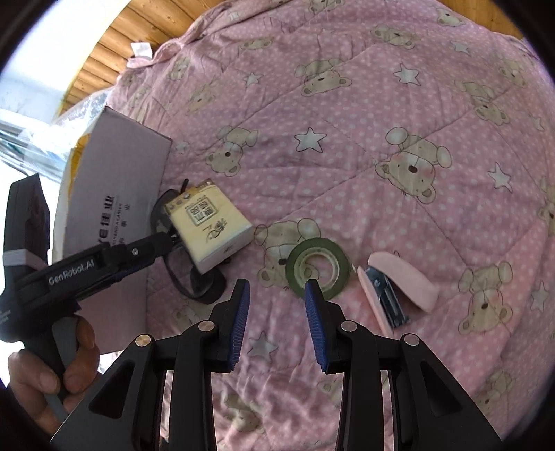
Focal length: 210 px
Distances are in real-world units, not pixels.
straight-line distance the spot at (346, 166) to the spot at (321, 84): 9.8 cm
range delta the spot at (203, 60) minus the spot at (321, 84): 8.2 cm
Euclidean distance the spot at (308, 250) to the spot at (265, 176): 8.0 cm
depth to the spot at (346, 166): 16.0 cm
